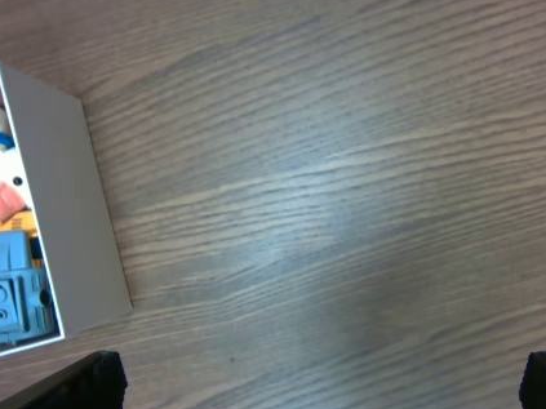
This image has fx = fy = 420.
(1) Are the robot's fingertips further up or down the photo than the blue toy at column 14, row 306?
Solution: down
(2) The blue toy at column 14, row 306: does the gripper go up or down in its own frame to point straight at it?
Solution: down
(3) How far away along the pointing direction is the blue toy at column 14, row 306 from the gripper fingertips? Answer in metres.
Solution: 0.168 metres
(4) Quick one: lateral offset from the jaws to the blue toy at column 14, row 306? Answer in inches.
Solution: 8.4 inches left
